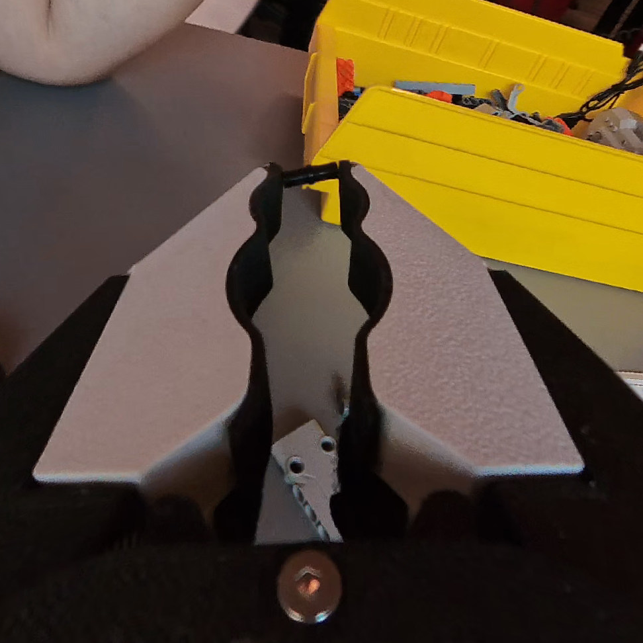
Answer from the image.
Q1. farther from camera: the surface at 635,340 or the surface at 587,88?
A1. The surface at 587,88, I'd say.

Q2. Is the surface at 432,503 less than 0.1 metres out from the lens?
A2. yes

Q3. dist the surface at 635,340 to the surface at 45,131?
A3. I get 0.38 metres.

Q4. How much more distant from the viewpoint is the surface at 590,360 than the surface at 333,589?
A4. Just about 0.02 metres.

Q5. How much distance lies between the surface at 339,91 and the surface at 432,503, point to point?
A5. ~0.41 metres

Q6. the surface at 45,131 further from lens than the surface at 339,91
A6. no

